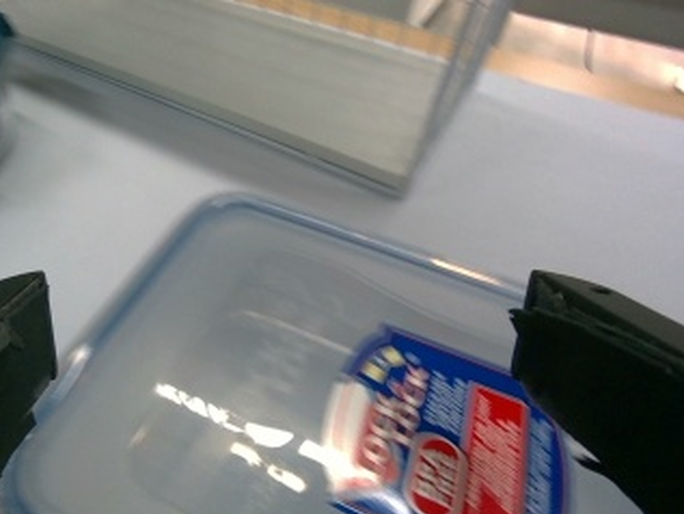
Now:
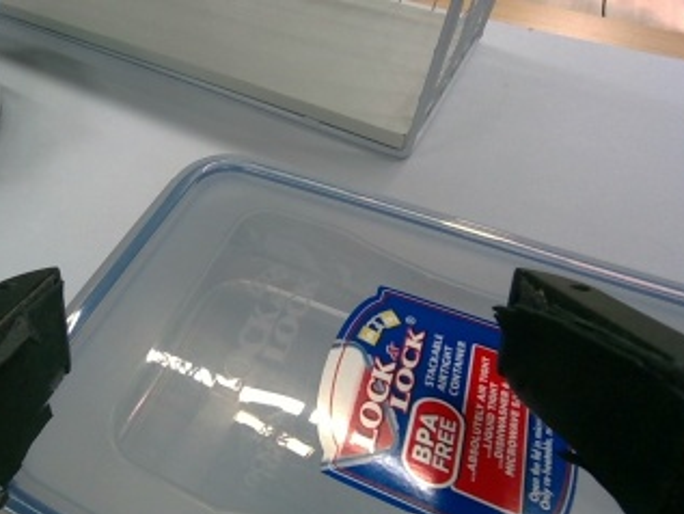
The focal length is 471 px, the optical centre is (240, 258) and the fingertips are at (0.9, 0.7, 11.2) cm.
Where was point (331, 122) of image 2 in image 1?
[330, 159]
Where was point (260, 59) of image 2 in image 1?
[265, 97]
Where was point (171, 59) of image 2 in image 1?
[180, 94]
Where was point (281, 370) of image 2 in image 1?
[289, 403]
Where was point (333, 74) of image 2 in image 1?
[334, 114]
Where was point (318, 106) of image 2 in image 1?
[318, 144]
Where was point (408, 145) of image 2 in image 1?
[406, 186]
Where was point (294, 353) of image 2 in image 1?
[301, 386]
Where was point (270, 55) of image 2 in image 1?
[275, 93]
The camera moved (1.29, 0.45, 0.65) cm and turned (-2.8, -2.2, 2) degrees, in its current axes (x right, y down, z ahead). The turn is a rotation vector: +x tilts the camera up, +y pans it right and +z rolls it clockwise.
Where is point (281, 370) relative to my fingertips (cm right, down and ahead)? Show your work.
Match in image 1: (289, 403)
Lens distortion: small
Without the rotation = (289, 403) rotated by (2.8, 2.2, -2) degrees = (311, 377)
Disparity in x = 311 - 281 = 30 px
Pixels from centre = 311 - 240 = 71 px
Depth = (focal length × move right - pixels from centre × move ahead) / disparity = (471 × 1.29 - 71 × 0.65) / 30 = (607.59 - 46.15) / 30 = 561.44 / 30 = 18.7 cm
Right of the camera = (x - centre x) × depth / focal length = (281 - 240) × 18.7 / 471 = 1.6 cm
Down from the camera = (y - centre y) × depth / focal length = (370 - 258) × 18.7 / 471 = 4.4 cm
Offset = (right, down, depth) - fingertips = (1.6, 4.4, 18.7) - (0.9, 0.7, 11.2) = (0.7, 3.7, 7.5) cm
Between the fingers? no
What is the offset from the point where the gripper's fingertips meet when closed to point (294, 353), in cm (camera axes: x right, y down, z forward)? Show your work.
Match in image 1: (301, 386)
Lens distortion: small
Without the rotation = (301, 386) rotated by (2.8, 2.2, -2) degrees = (323, 360)
Disparity in x = 323 - 294 = 29 px
Pixels from centre = 323 - 240 = 83 px
Depth = (focal length × move right - pixels from centre × move ahead) / disparity = (471 × 1.29 - 83 × 0.65) / 29 = (607.59 - 53.95) / 29 = 553.64 / 29 = 19.1 cm
Right of the camera = (x - centre x) × depth / focal length = (294 - 240) × 19.1 / 471 = 2.2 cm
Down from the camera = (y - centre y) × depth / focal length = (353 - 258) × 19.1 / 471 = 3.9 cm
Offset = (right, down, depth) - fingertips = (2.2, 3.9, 19.1) - (0.9, 0.7, 11.2) = (1.3, 3.2, 7.9) cm
Between the fingers? no
